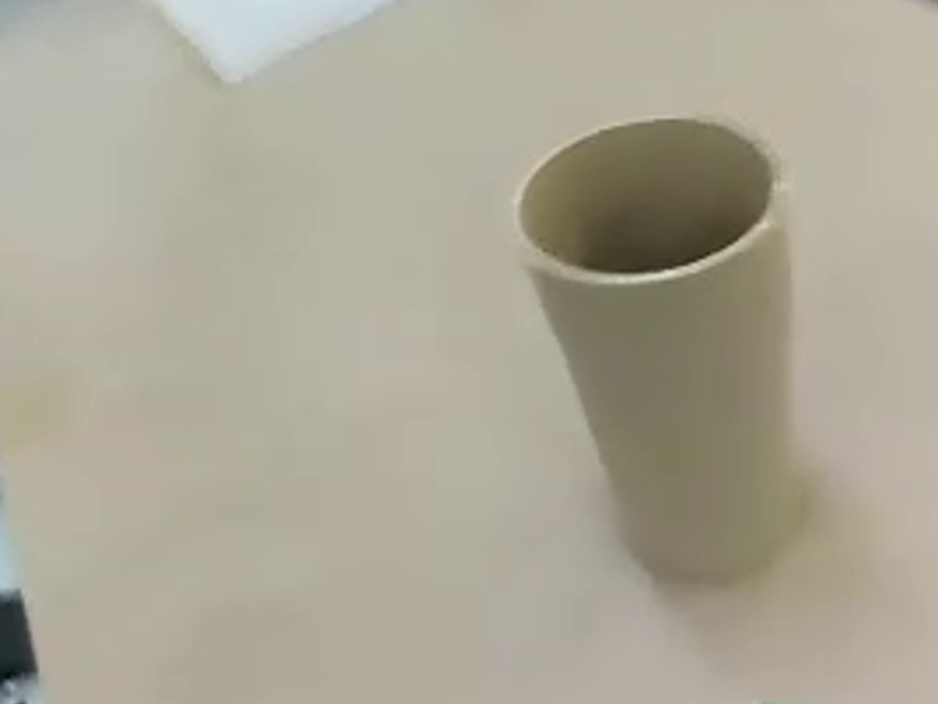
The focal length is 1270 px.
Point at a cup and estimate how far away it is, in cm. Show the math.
Position in the image: (666, 348)
Opposite edges: (568, 367), (793, 335)
Size in the image = √((793 - 568)² + (367 - 335)²) = 227 px
Physical size ≈ 7.3 cm
Distance = focal length · physical size / size in the image = 1270 · 7.3 / 227 = 40.8 cm
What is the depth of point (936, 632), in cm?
41.4
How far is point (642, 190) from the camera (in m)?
0.427
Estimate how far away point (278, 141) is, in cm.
79.3
